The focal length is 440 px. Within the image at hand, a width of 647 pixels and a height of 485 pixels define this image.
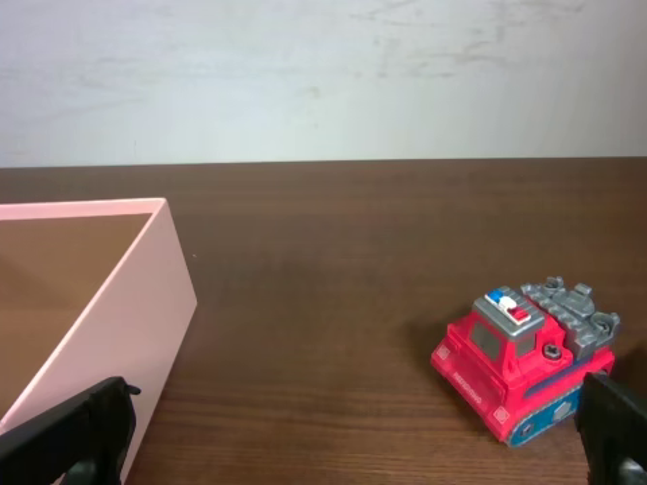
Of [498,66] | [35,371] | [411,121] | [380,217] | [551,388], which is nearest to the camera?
[551,388]

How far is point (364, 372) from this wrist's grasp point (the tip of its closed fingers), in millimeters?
222

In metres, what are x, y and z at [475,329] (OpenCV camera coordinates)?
(0.087, 0.050, 0.247)

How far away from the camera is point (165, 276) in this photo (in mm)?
310

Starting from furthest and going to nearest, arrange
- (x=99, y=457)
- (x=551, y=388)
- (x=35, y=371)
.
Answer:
(x=35, y=371) → (x=551, y=388) → (x=99, y=457)

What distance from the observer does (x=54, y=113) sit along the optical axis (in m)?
0.623

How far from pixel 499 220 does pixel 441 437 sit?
270 mm

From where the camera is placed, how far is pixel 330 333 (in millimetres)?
342

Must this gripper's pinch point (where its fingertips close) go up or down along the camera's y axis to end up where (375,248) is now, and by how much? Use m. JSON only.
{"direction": "up", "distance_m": 0.029}

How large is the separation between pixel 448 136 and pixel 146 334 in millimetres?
461

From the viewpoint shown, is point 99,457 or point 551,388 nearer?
point 99,457

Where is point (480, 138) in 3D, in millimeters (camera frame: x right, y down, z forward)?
(212, -141, 579)

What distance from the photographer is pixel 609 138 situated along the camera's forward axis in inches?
21.94

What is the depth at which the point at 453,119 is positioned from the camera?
570mm

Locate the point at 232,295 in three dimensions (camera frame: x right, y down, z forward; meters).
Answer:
(-0.079, 0.047, 0.389)

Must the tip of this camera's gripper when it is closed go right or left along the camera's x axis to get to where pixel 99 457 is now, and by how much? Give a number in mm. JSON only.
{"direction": "left", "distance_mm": 47}

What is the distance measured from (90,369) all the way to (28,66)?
0.551 metres

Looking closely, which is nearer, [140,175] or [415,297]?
[415,297]

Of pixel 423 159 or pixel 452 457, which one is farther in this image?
pixel 423 159

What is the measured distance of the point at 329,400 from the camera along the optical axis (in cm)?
29.0

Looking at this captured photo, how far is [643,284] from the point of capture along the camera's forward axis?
358mm

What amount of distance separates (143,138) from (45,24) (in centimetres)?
17.3

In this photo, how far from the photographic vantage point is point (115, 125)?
0.625 m

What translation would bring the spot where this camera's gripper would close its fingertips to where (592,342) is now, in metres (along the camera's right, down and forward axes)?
(0.149, 0.023, 0.146)

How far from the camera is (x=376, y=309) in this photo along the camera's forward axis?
0.360 m

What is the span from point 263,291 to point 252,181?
0.760ft

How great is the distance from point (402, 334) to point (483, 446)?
3.96 inches
